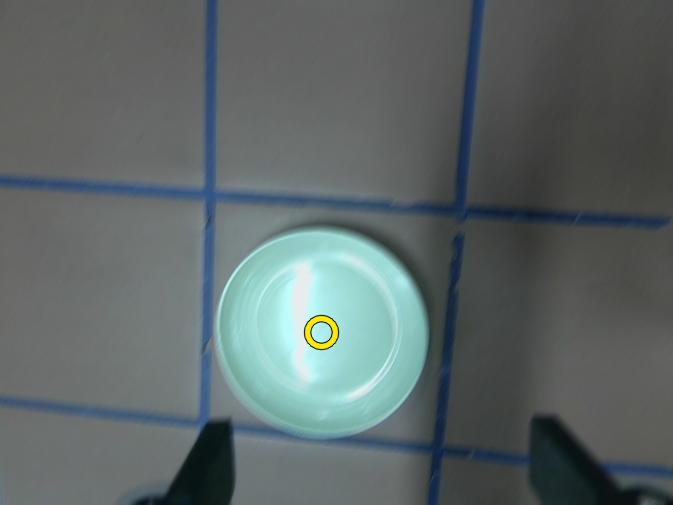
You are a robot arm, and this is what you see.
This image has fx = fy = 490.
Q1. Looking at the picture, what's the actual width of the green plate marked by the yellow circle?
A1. Around 20.5 centimetres, I'd say.

